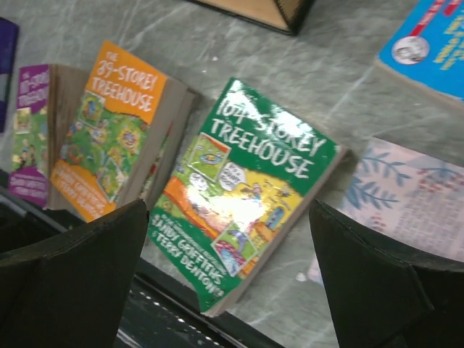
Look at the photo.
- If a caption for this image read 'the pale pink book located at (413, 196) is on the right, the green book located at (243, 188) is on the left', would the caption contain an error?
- no
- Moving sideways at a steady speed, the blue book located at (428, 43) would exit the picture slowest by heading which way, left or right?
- left
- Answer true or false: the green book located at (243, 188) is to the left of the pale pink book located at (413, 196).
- true
